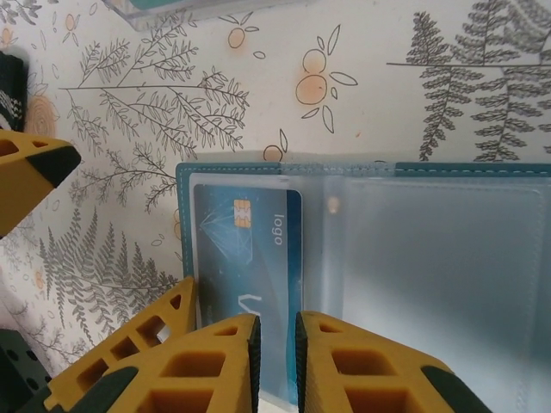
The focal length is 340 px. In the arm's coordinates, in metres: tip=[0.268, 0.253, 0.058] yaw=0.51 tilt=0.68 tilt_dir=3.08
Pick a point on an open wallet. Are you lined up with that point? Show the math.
Open wallet: pixel (430, 268)
Going straight down, the gripper lands at: (338, 287)
Offset right in the image ≈ 0.031 m
Offset up in the image ≈ 0.012 m
Image right, in the arm's axes = (cos(yaw), sin(yaw)) = (cos(0.51), sin(0.51)) = (0.873, 0.488)
Image up, in the arm's axes = (-sin(yaw), cos(yaw)) = (-0.488, 0.873)
Move = offset right * image right + offset up * image up = 0.031 * (0.873, 0.488) + 0.012 * (-0.488, 0.873) = (0.021, 0.026) m
Goal = tip + move = (0.268, 0.253) + (0.021, 0.026) = (0.289, 0.279) m
Distance to move = sqrt(0.021^2 + 0.026^2) = 0.033 m
Lined up (within 0.02 m)? 0.033 >= 0.02, so no
